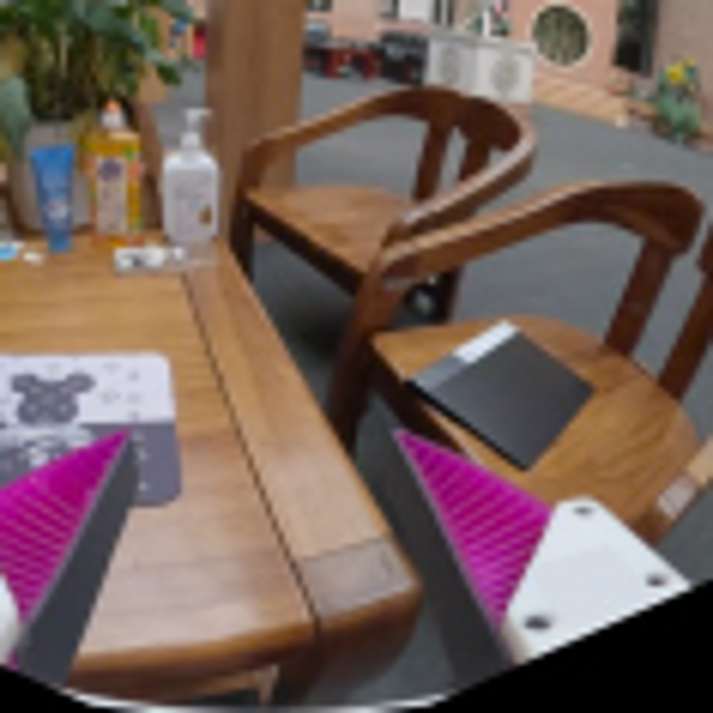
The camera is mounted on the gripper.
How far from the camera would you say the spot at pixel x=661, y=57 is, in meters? 6.291m.
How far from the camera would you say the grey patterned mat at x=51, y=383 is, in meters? 0.468m.
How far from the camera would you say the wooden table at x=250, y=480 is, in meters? 0.433m.
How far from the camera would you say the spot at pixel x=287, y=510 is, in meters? 0.413m.
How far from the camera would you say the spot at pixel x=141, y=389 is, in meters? 0.492m.
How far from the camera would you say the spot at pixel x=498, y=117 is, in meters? 1.334m.
